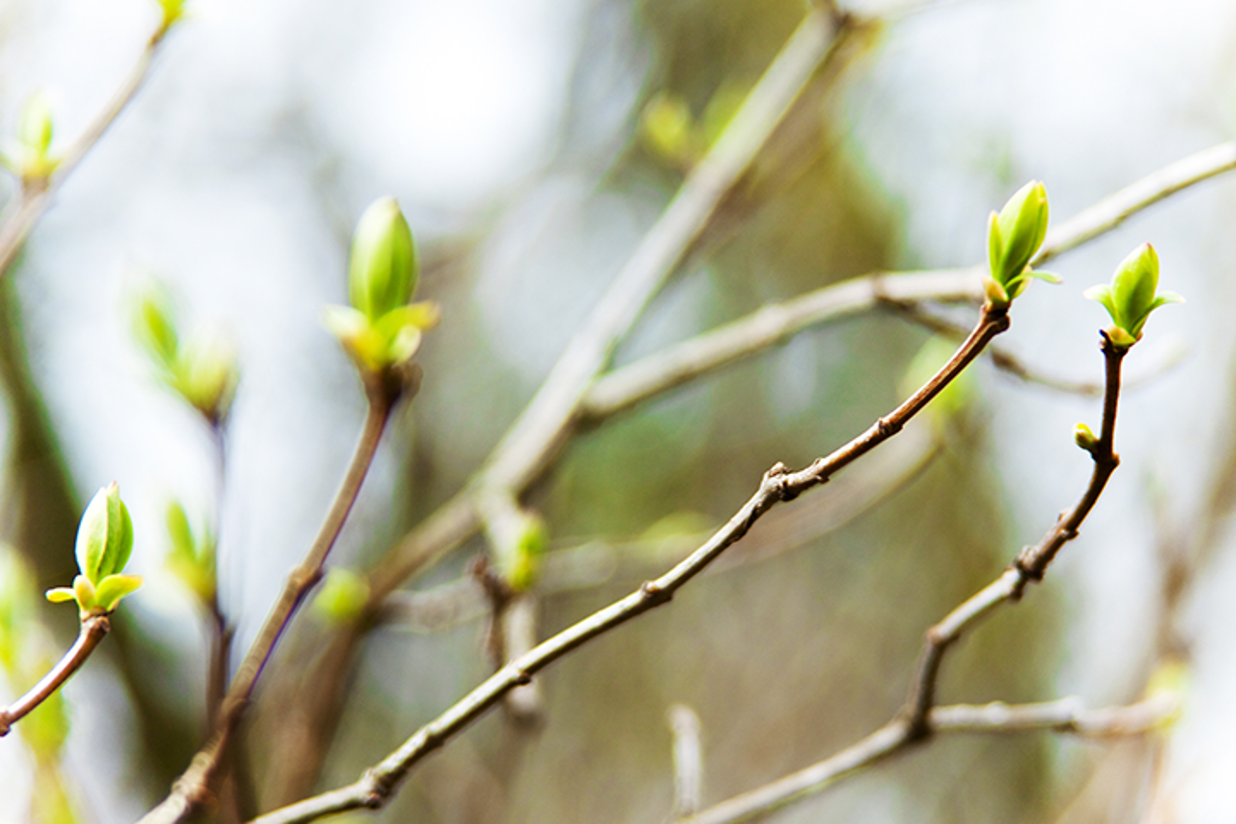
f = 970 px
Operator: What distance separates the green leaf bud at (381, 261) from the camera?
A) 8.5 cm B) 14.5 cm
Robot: B)
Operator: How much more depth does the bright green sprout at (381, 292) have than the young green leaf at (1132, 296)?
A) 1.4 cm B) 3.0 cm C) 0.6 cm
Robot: B)
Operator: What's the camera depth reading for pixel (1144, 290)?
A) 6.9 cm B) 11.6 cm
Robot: B)
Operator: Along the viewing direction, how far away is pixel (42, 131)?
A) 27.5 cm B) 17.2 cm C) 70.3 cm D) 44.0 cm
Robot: B)
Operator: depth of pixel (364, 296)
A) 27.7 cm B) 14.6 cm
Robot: B)
